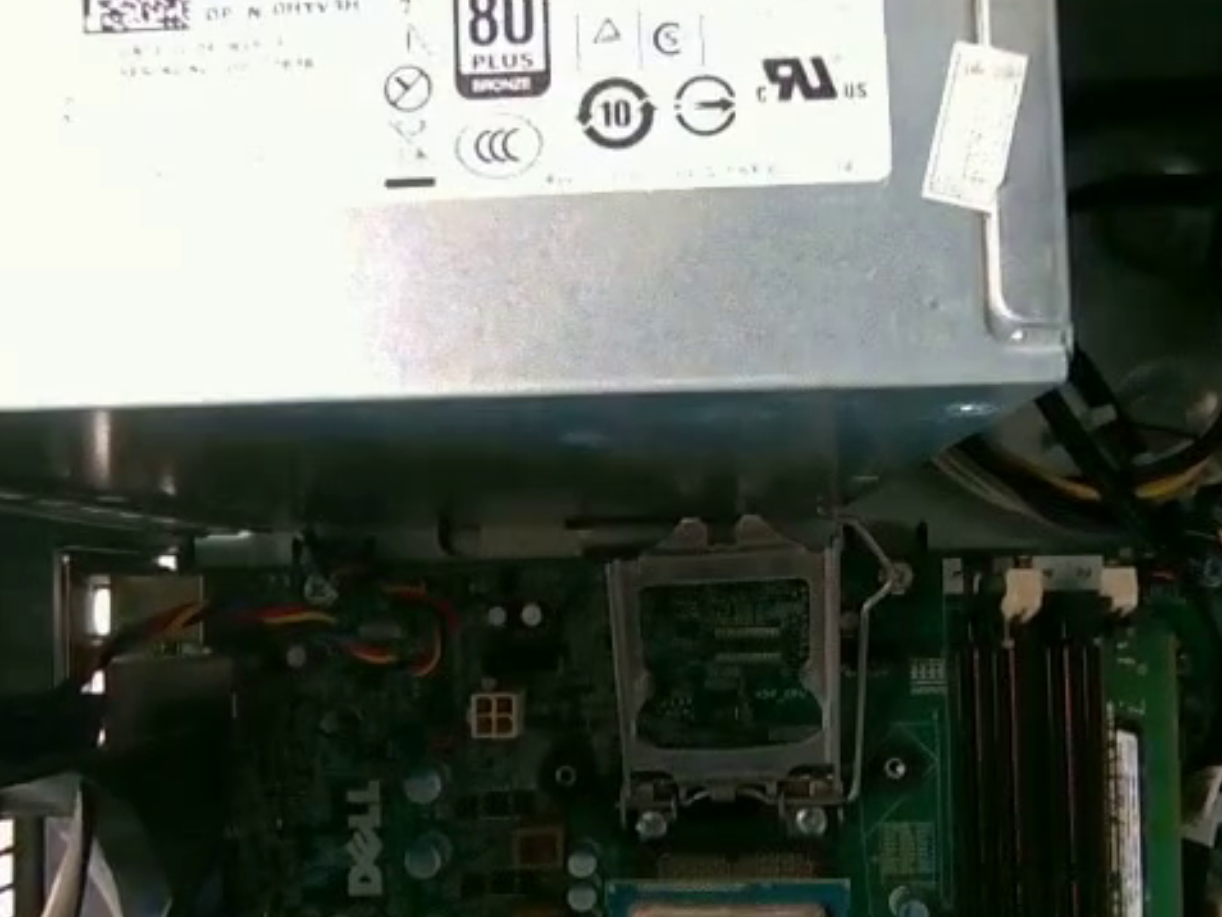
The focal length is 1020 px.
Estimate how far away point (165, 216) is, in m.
0.09
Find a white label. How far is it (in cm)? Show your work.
Pixel: (967, 170)
Edge pixels: (959, 204), (993, 46)
Size in pixels = sqrt((993 - 959)^2 + (204 - 46)^2) = 162 px
Real size ≈ 1.5 cm
Distance from the camera = focal length * real size / size in pixels = 1020 * 1.5 / 162 = 9.4 cm
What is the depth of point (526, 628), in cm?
23.3
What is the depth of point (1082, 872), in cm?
22.4
